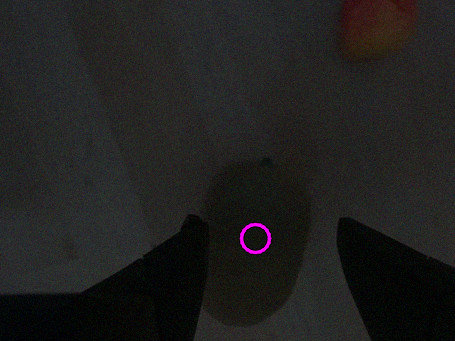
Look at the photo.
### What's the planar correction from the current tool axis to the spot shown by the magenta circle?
0.2 in left, 0.6 in down

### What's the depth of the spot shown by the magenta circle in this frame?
5.2 in

